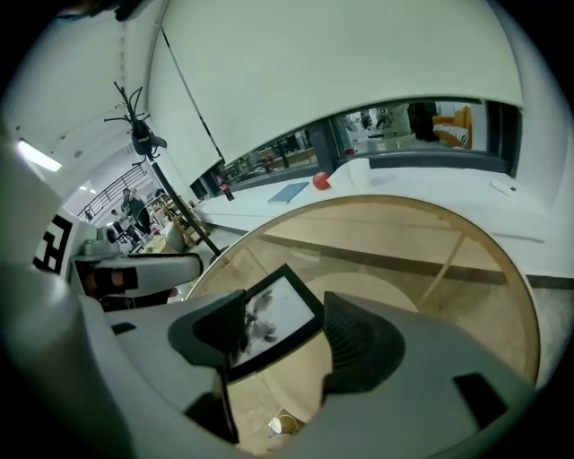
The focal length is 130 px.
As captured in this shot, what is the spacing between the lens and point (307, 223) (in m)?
0.387

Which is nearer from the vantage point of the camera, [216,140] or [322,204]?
[322,204]

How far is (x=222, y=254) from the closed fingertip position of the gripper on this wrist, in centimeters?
29.1

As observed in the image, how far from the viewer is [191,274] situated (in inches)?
4.72

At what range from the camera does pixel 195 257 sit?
0.127 m

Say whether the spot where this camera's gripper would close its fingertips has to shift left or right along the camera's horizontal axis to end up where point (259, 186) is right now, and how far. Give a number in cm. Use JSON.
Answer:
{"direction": "left", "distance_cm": 21.8}

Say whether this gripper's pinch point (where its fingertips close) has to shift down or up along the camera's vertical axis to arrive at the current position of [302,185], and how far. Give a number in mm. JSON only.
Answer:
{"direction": "up", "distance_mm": 281}

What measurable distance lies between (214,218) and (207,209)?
5.83 inches

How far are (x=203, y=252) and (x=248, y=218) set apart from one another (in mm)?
930

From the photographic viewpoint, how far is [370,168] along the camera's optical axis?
573 mm

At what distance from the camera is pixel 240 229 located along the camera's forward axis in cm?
130.9

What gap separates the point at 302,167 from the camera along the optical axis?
88.0cm

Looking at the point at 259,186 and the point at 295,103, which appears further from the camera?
the point at 259,186

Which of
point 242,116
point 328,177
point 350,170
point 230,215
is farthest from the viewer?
point 230,215

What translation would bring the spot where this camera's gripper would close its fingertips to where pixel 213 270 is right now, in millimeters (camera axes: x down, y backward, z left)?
(60, -214, 180)

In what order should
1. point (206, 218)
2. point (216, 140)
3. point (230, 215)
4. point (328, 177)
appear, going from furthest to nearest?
point (206, 218) > point (230, 215) > point (216, 140) > point (328, 177)

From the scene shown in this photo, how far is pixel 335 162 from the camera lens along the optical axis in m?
0.667

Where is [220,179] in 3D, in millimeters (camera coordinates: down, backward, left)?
(-407, -1073, 565)

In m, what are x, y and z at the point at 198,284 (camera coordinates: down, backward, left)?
(0.142, -0.285, 0.213)

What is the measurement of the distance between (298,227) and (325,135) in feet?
1.618

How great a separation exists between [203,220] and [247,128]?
2001mm

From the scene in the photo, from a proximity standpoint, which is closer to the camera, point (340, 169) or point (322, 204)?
point (322, 204)

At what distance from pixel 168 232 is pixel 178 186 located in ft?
3.510

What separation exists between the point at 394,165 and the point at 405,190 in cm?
23.8

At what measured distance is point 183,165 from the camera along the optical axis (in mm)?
1675

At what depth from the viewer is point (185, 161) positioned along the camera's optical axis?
155.4cm

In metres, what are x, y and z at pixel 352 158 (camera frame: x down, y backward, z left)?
(-0.381, -0.663, -0.368)
